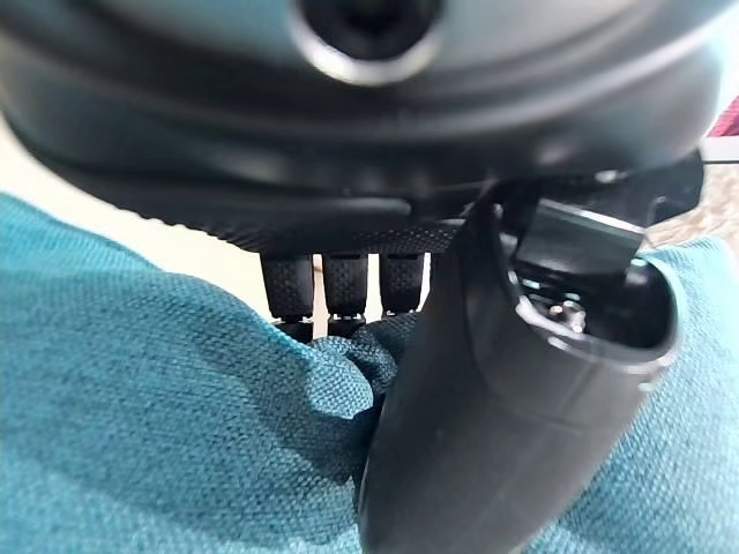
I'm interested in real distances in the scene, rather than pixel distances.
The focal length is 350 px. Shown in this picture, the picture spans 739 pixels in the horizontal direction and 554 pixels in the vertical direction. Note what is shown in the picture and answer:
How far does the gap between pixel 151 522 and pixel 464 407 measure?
87mm

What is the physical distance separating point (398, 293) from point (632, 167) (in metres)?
0.098

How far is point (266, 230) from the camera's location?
0.296ft

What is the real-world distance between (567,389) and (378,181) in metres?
0.054

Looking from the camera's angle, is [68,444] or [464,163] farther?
[68,444]

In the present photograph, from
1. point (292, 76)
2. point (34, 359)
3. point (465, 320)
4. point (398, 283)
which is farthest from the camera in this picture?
point (398, 283)

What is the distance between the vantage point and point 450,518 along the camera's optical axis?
88mm

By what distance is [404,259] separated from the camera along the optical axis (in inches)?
5.75

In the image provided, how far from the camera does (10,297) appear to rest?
110 millimetres

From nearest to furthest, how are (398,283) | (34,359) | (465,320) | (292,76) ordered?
(292,76)
(465,320)
(34,359)
(398,283)

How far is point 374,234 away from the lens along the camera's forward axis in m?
0.097

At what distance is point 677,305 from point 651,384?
0.018 m

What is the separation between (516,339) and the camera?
6.7 cm

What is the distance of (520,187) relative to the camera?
7.2 centimetres

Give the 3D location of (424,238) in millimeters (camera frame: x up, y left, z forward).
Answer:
(15, -11, 99)

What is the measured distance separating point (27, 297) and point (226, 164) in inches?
3.99

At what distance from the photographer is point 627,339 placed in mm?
74

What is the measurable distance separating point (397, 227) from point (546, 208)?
0.117 feet

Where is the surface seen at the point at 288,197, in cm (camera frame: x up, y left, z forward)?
(1.9, 2.0, 7.2)

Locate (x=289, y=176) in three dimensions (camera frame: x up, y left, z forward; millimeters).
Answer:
(22, 19, 67)

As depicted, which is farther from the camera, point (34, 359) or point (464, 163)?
point (34, 359)

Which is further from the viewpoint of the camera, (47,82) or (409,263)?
(409,263)

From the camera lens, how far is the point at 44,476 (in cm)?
9.3
